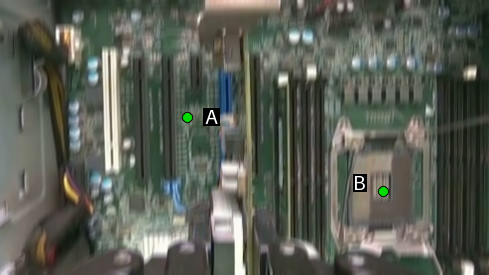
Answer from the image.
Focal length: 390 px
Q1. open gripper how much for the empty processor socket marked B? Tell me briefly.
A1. About 4.7 centimetres, judging by the image.

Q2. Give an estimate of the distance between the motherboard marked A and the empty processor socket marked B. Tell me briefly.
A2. Roughly 15.6 centimetres.

